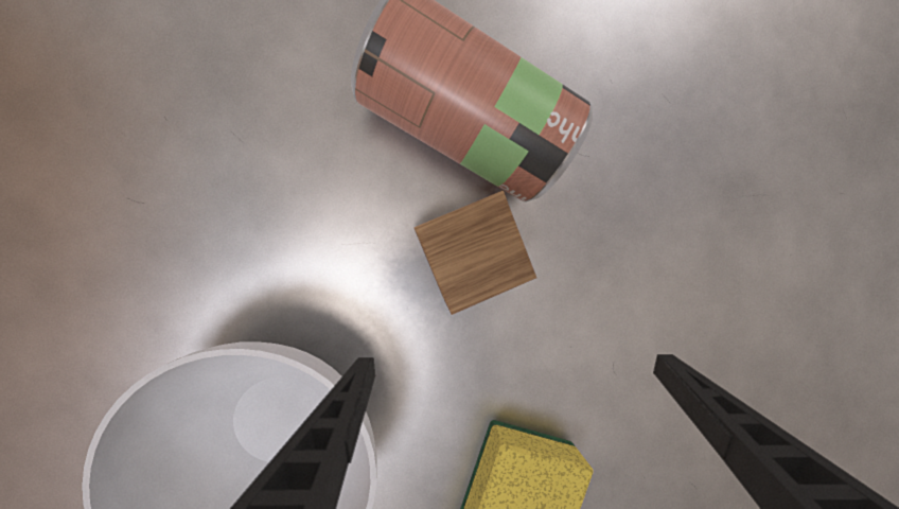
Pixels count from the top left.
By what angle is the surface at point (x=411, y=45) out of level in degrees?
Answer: 8
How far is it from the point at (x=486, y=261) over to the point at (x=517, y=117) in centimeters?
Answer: 7.5
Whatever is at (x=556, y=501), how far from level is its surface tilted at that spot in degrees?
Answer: 0
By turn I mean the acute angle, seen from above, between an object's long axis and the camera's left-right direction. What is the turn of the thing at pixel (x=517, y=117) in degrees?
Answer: 29
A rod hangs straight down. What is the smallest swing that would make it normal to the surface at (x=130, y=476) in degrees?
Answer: 71
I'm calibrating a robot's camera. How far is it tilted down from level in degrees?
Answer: 83
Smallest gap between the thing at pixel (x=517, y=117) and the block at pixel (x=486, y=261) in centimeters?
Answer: 0.5
